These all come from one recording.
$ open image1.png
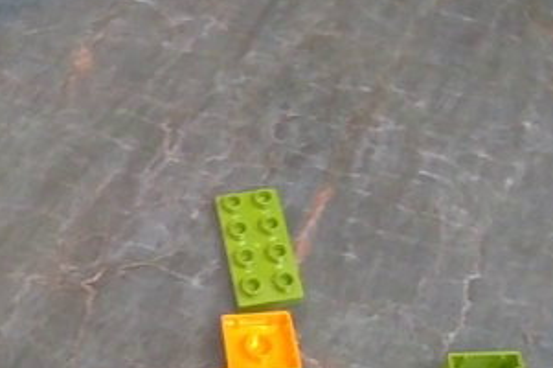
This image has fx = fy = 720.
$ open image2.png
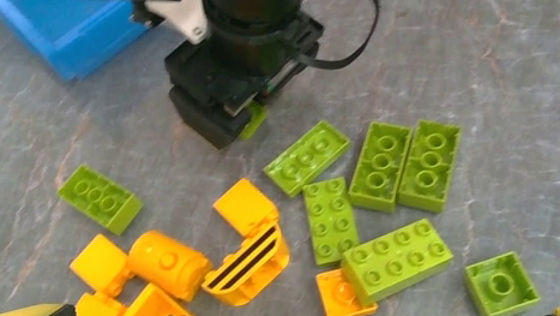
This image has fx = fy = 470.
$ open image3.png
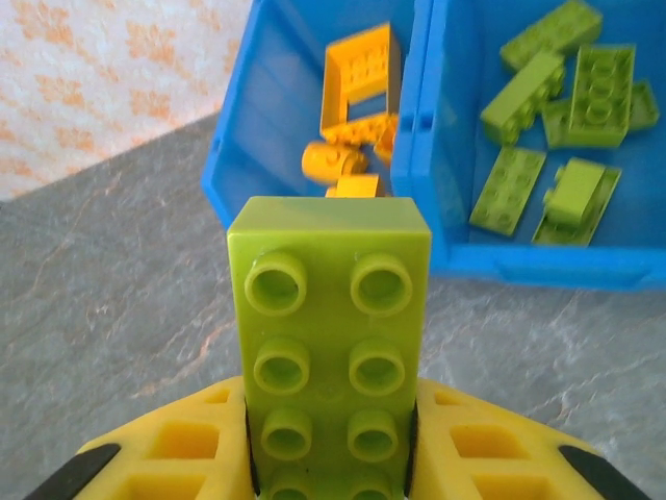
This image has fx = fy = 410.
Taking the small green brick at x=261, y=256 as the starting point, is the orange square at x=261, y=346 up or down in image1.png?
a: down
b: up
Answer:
a
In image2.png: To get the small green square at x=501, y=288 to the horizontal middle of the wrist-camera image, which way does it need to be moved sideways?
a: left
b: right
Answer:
a
